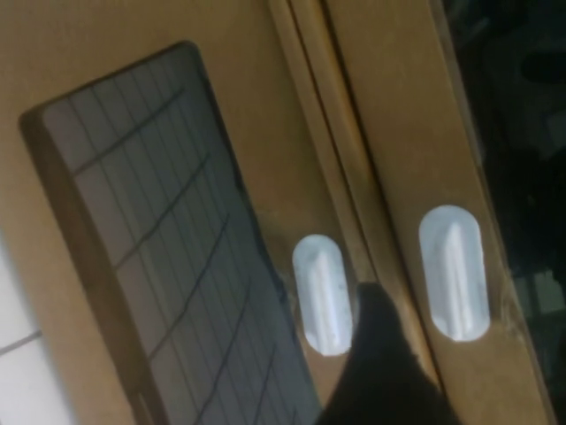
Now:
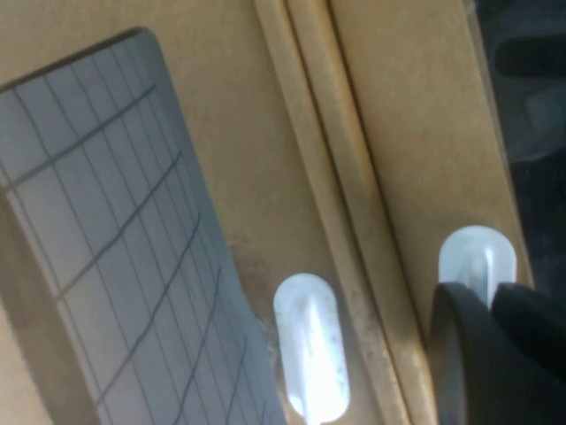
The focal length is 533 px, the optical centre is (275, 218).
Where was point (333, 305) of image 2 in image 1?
[340, 260]
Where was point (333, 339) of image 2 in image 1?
[340, 286]
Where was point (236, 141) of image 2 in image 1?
[261, 130]
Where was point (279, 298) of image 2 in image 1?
[296, 255]
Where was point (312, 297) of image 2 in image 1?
[323, 254]
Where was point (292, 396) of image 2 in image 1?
[308, 334]
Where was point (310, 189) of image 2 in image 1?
[320, 167]
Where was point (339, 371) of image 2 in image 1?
[345, 312]
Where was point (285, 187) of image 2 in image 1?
[300, 165]
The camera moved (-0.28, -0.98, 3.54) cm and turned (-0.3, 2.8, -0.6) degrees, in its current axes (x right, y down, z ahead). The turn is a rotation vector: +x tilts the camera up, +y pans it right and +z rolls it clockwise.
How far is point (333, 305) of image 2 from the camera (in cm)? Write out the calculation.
Same point in image 1: (340, 260)
Lens distortion: small
Corrected for the turn = (340, 260) rotated by (0.3, -2.8, 0.6) degrees = (313, 258)
Parallax in y = 258 - 305 = -47 px
Pixels from centre = 258 - 218 = 40 px
Depth = (focal length * move down - pixels from centre * move ahead) / parallax = (533 * (-0.98) - 40 * 3.54) / (-47) = (-522.34 - 141.6) / (-47) = -663.94 / (-47) = 14.1 cm
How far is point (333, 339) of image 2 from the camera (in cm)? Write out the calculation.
Same point in image 1: (340, 286)
Lens distortion: small
Corrected for the turn = (340, 286) rotated by (0.3, -2.8, 0.6) degrees = (313, 283)
Parallax in y = 283 - 339 = -56 px
Pixels from centre = 283 - 218 = 65 px
Depth = (focal length * move down - pixels from centre * move ahead) / parallax = (533 * (-0.98) - 65 * 3.54) / (-56) = (-522.34 - 230.1) / (-56) = -752.44 / (-56) = 13.4 cm
